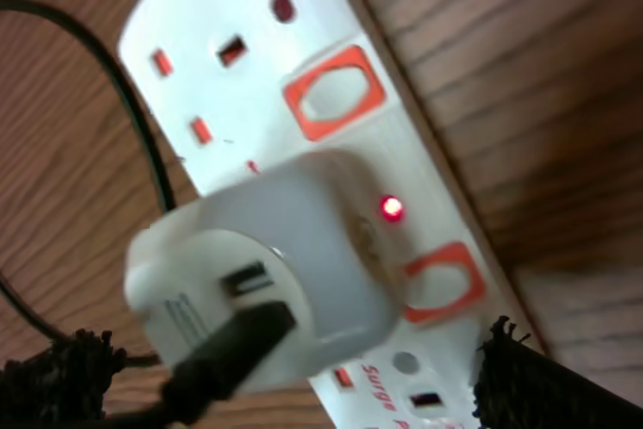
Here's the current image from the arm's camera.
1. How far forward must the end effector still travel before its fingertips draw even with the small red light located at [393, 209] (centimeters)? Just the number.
1.6
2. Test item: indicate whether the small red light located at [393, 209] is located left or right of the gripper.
right
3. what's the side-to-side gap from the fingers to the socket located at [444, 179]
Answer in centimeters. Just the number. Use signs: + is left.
-3.7
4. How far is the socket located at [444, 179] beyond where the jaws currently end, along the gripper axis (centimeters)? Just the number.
2.1
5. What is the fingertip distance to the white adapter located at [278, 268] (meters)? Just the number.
0.033
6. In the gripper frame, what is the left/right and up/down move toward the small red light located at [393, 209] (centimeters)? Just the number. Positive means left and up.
[-2.4, 3.2]
